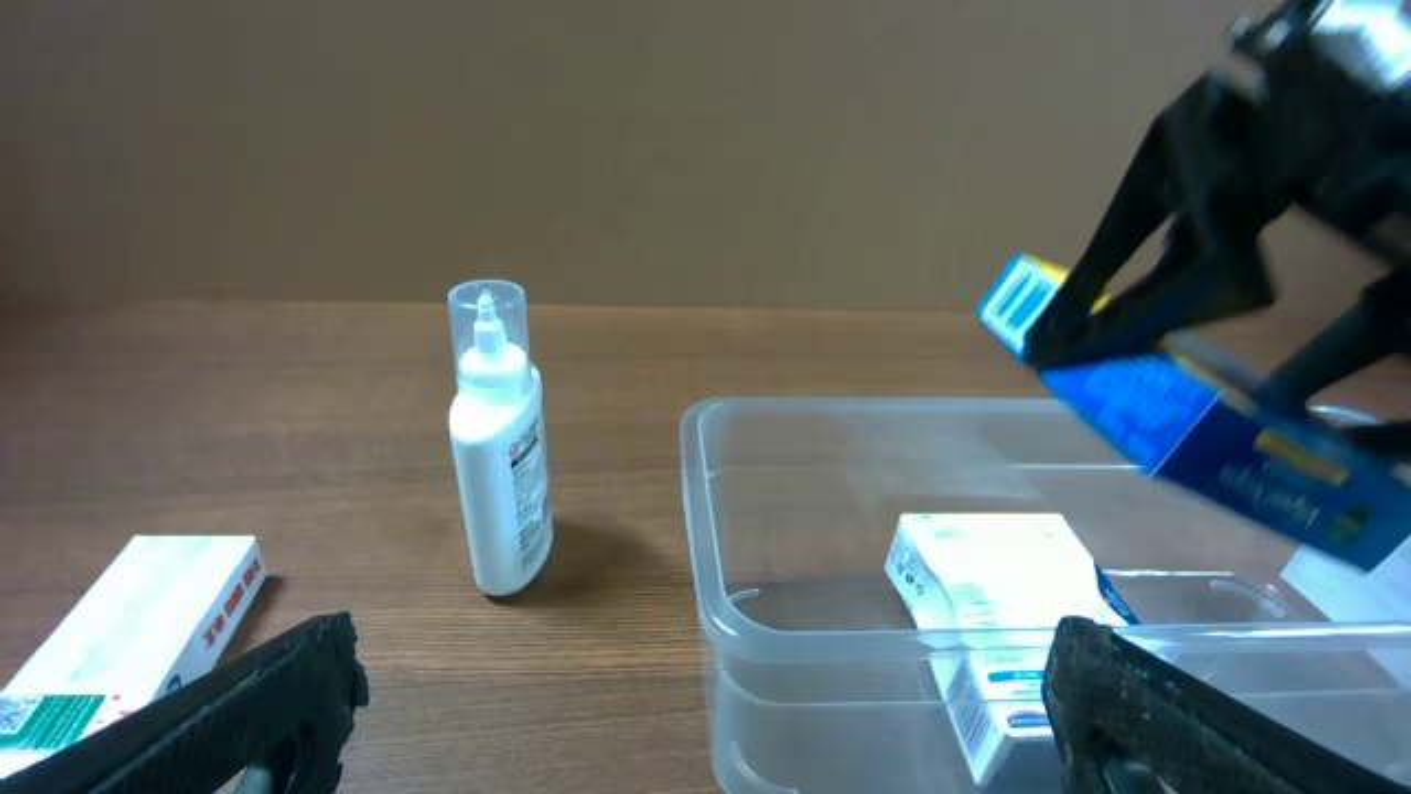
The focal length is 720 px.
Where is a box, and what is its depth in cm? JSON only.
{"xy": [144, 631], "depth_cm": 27.2}
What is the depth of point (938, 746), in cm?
23.6
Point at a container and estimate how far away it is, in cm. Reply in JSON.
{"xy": [805, 470], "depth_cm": 31.5}
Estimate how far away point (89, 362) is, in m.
0.500
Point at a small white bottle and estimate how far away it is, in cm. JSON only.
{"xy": [497, 409], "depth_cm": 28.6}
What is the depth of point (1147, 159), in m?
0.197
